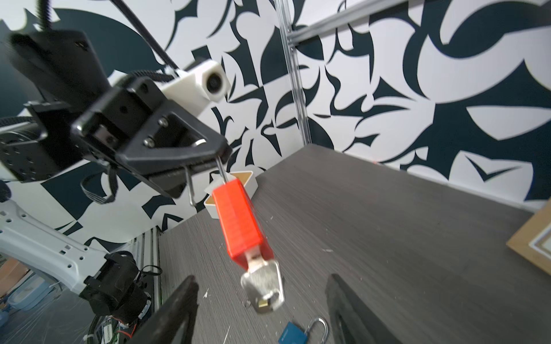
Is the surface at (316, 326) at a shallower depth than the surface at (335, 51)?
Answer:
Yep
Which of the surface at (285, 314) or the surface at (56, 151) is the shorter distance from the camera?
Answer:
surface at (56, 151)
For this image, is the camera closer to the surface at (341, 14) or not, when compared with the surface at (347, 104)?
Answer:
Yep
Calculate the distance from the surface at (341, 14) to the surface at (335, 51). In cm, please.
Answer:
10.5
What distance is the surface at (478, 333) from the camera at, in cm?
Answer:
26.6
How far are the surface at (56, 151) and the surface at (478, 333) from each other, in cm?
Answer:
56.1
